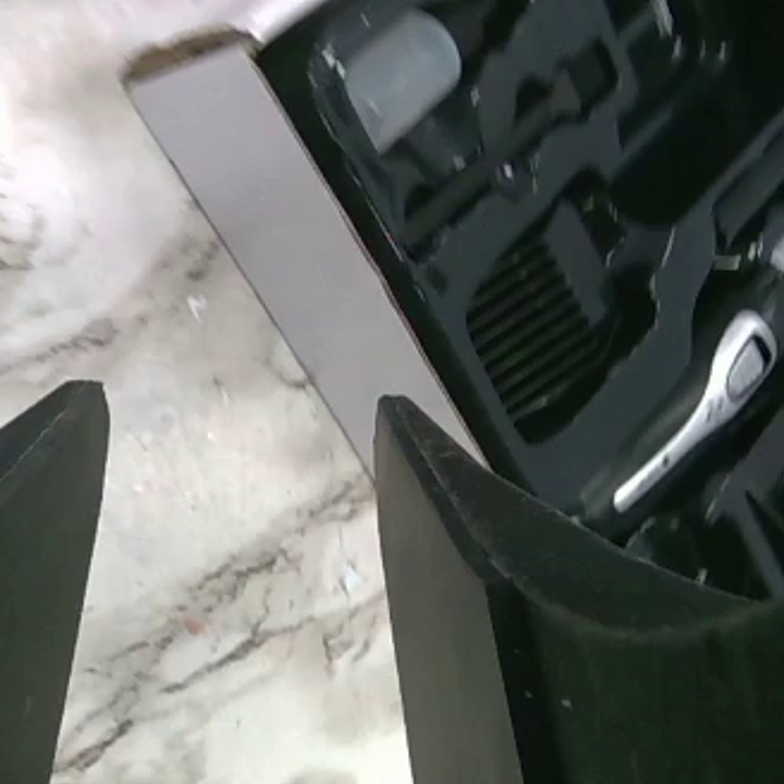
How far is the clipper from where the picture was taken?
1) 275 mm
2) 409 mm
-> 1)
How far does the case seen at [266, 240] sit from the gripper fingertips?
1) 85 mm
2) 376 mm
3) 178 mm
-> 1)
Is the target, the small pale-capped bottle, left or right of where the fingers are?
1) right
2) left
-> 1)
Relative to the gripper, is the comb guard on the left?
1) Yes
2) No
-> 2)
how far do the fingers have to go forward to get to the small pale-capped bottle
1) 59 mm
2) 90 mm
-> 2)
Moving forward 120 mm along where it's aimed, does the hand stay short of the comb guard?
1) No
2) Yes
-> 1)
